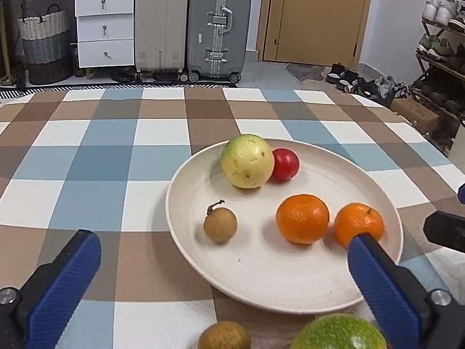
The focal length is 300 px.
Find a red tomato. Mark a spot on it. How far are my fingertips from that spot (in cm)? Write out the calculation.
Where the fingertips would meet: at (224, 224), depth: about 13.1 cm
Red tomato: at (287, 163), depth: about 32.8 cm
Ahead = object depth - fingertip depth = 32.8 - 13.1 = 19.7 cm
Right of the fingertips: about 7.0 cm
Down from the fingertips: about -1.7 cm
Total distance = sqrt(ahead^2 + right^2 + down^2) = sqrt(19.7^2 + 7.0^2 + (-1.7)^2) = 21.0 cm
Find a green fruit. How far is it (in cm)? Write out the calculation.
Pixel: (246, 160)
Opposite edges: (228, 142), (266, 180)
Apparent size = sqrt((266 - 228)^2 + (180 - 142)^2) = 54 px
Actual size: about 5.7 cm
Distance from the camera = focal length * actual size / apparent size = 300 * 5.7 / 54 = 31.7 cm
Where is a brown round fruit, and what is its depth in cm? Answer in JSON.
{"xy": [225, 343], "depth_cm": 15.3}
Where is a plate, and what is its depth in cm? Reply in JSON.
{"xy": [260, 269], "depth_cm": 23.6}
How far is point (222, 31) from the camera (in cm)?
187.0
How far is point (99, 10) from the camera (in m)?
1.683
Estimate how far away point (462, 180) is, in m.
0.380
